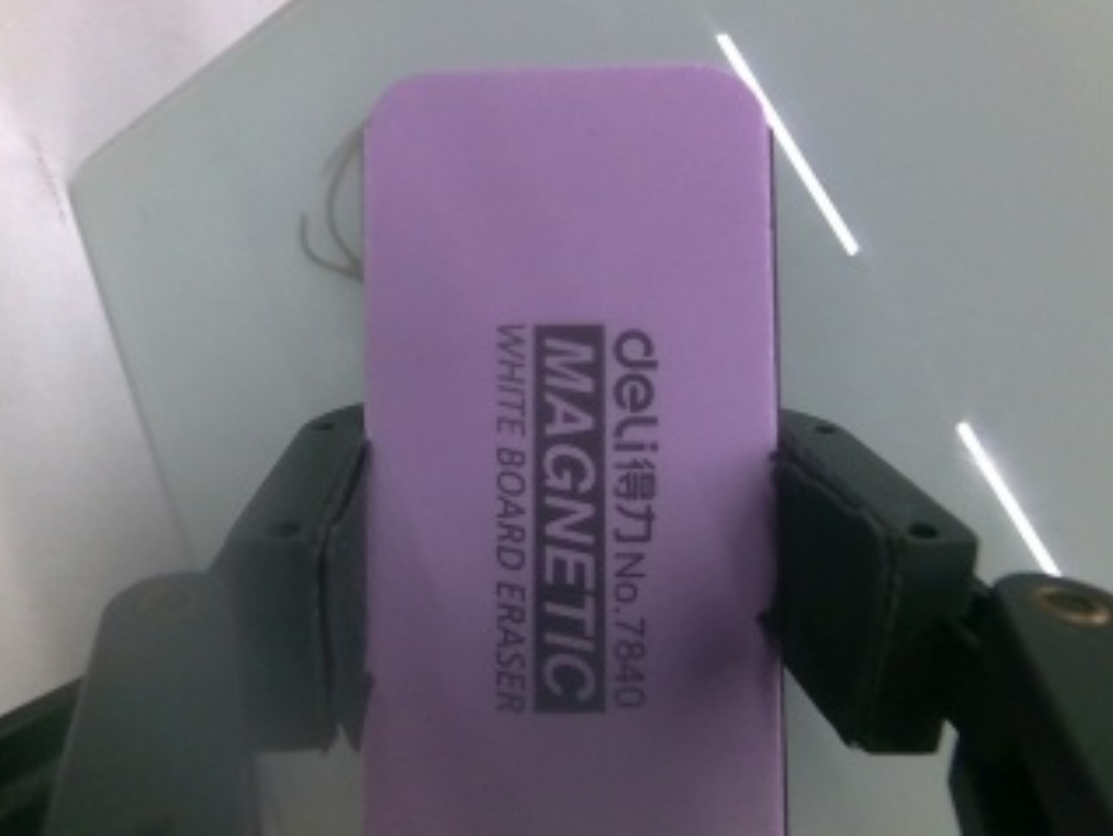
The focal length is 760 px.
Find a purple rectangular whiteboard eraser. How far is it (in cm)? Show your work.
Location: (575, 666)
Opposite edges: (372, 451), (768, 451)
Span in pixels = 768 - 372 = 396 px
Physical span ≈ 4.1 cm
Distance = focal length * physical span / span in pixels = 760 * 4.1 / 396 = 7.9 cm
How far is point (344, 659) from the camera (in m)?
0.071
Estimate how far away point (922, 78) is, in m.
0.109
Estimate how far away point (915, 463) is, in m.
0.106
